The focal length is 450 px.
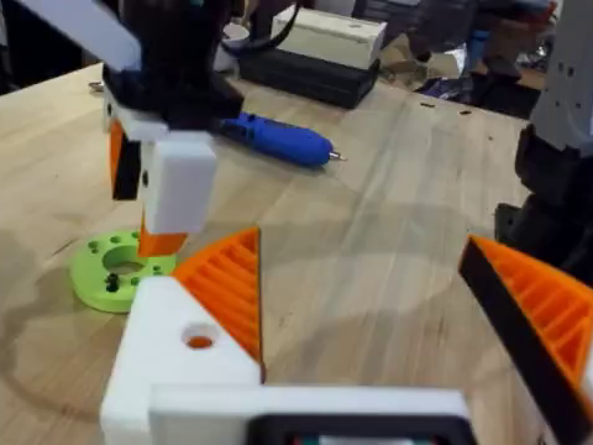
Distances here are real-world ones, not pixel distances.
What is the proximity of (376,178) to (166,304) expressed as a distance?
50.3cm

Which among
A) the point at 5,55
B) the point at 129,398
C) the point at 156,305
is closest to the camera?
the point at 129,398

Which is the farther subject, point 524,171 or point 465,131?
point 465,131

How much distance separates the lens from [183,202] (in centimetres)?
24.4

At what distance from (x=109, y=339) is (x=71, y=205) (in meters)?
0.186

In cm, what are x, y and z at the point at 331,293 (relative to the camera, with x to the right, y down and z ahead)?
(3.2, 6.5, 41.5)

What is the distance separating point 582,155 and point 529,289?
0.914 feet

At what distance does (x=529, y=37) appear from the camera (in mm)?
1706

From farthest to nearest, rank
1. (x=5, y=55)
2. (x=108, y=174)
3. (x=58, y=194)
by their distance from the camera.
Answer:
1. (x=5, y=55)
2. (x=108, y=174)
3. (x=58, y=194)

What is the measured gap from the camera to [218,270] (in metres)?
0.163

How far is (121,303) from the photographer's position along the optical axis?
340mm

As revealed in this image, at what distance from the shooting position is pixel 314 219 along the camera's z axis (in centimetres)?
50.7

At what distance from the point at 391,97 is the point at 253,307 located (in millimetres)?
821

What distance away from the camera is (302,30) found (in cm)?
79.4

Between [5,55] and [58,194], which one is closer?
[58,194]

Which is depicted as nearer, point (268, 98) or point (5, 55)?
point (268, 98)

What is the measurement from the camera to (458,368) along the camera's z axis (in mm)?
372

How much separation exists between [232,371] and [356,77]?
72.5cm

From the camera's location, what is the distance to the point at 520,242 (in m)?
0.468

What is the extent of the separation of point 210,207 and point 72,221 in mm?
143

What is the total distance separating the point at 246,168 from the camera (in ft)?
1.891

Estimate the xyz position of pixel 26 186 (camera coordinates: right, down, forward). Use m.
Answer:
(-0.293, -0.040, 0.465)

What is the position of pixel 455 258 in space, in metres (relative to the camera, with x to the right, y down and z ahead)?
(0.167, 0.039, 0.493)
